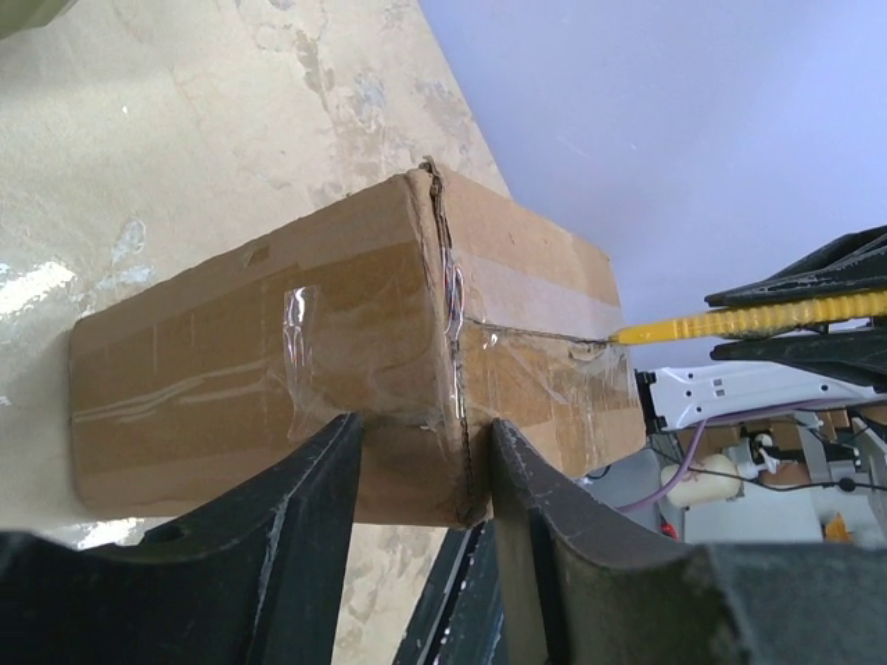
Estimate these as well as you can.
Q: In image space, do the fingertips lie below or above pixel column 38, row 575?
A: above
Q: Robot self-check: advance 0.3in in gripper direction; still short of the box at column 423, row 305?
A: yes
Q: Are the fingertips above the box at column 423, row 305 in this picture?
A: no
